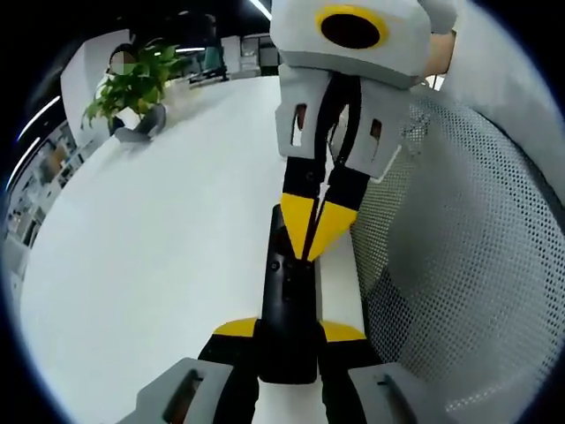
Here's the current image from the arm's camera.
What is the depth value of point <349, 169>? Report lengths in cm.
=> 10.6 cm.
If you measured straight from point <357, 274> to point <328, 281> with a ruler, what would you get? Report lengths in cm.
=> 3.4 cm.
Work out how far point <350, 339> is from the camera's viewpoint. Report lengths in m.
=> 0.076 m.
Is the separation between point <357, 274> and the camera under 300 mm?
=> Yes.
